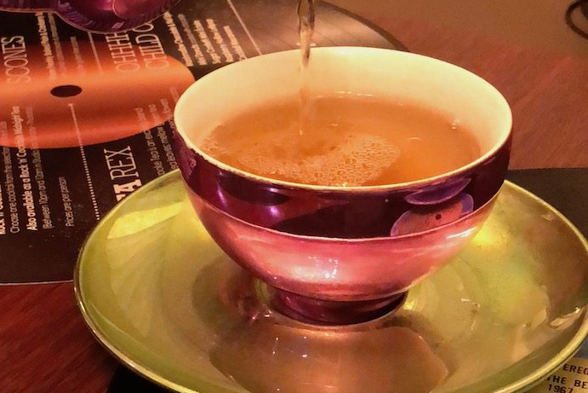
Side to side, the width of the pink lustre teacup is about 0.086m.
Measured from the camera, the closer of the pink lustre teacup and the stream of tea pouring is the pink lustre teacup.
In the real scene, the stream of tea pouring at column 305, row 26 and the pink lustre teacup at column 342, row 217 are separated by 0.090m, point to point.
